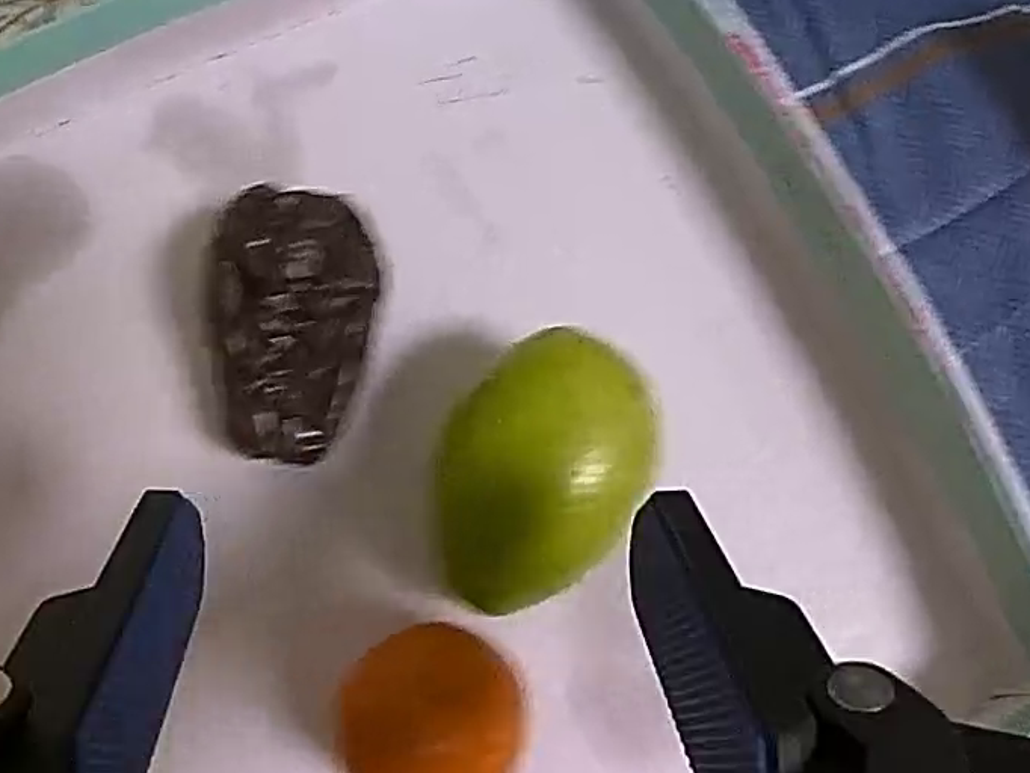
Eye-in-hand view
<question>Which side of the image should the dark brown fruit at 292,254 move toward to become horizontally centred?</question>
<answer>right</answer>
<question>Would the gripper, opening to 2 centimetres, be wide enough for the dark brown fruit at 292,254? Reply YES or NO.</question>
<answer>NO</answer>
